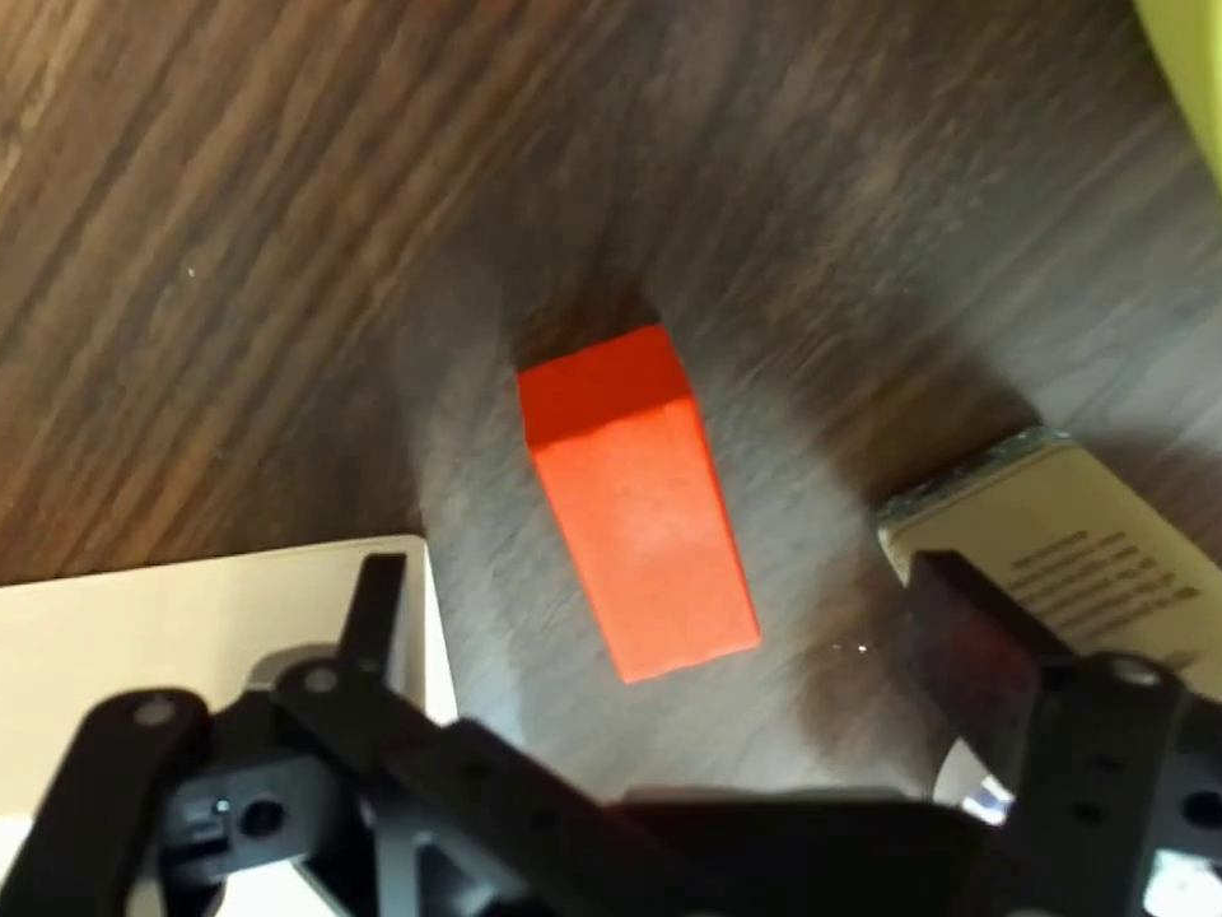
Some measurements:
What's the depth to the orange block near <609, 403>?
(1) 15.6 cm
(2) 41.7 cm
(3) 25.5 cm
(1)
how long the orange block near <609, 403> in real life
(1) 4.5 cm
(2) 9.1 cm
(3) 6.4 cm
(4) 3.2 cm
(3)
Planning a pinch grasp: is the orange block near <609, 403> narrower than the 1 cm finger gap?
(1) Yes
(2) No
(2)
